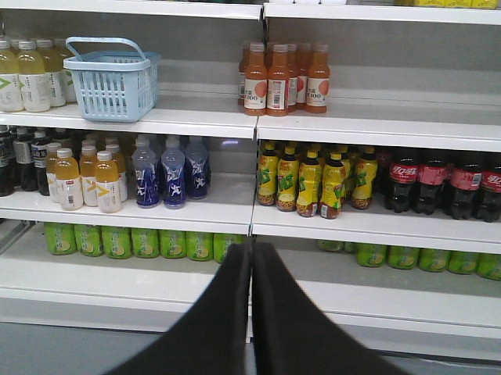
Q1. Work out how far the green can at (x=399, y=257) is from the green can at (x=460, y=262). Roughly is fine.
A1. Roughly 20 cm.

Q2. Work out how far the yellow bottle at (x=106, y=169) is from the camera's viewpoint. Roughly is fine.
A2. About 113 cm.

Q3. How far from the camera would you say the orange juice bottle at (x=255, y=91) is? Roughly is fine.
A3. Its depth is about 110 cm.

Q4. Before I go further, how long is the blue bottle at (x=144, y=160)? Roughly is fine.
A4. It's 22 cm long.

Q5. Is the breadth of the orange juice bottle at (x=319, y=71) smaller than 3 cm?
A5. no

